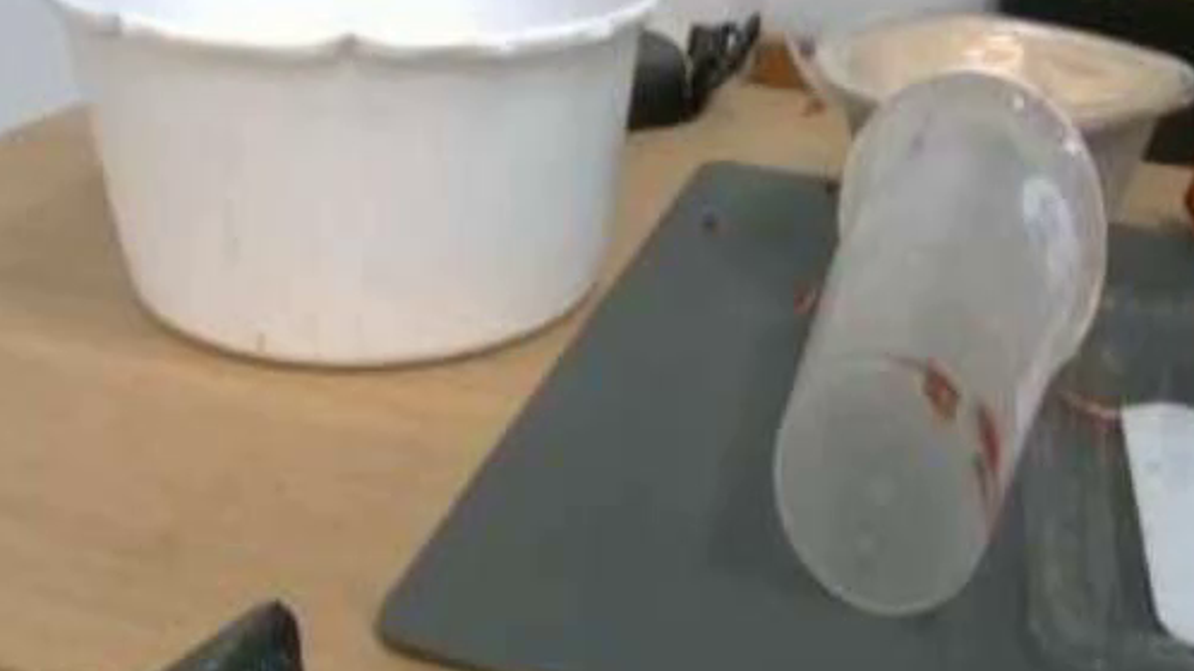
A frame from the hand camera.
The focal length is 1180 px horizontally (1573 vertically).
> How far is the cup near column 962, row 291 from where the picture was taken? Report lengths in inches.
roughly 12.2 inches
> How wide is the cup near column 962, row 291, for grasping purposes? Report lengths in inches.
roughly 2.7 inches
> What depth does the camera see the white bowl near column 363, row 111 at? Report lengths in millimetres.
roughly 364 millimetres
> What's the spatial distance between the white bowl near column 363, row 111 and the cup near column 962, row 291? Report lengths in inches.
roughly 7.4 inches
